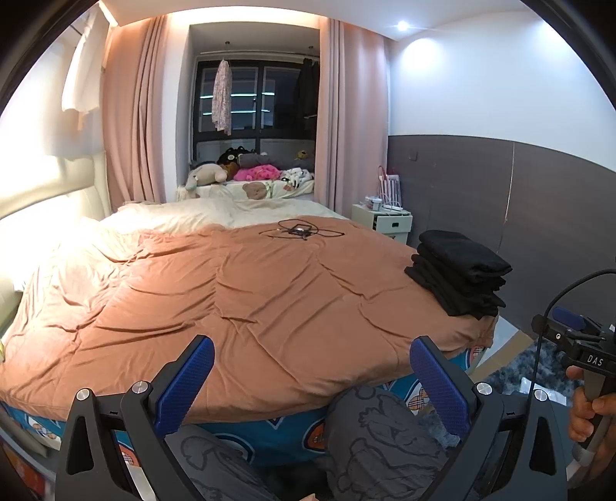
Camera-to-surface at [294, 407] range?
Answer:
0.372 meters
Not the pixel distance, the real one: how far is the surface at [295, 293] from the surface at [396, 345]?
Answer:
0.310 meters
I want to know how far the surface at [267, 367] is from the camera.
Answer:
0.418 meters
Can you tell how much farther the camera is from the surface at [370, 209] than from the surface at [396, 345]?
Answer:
1.398 meters
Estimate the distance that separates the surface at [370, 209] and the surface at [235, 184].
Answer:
1.131 meters
